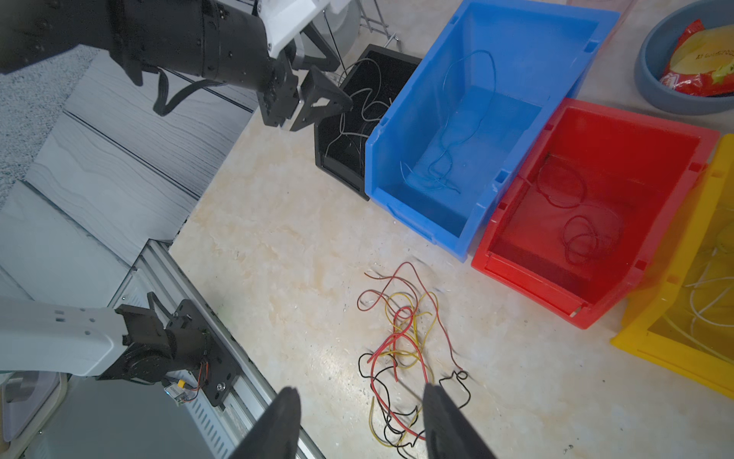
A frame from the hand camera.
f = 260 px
(1) Figure out the three-component gripper-frame offset to the blue bin located at <449, 142>. Round it.
Solution: right 13 cm, then up 4 cm, then forward 34 cm
(2) Figure out the three-component gripper-frame offset to the blue bowl located at <648, 77>. Round it.
Solution: right 30 cm, then up 11 cm, then forward 26 cm
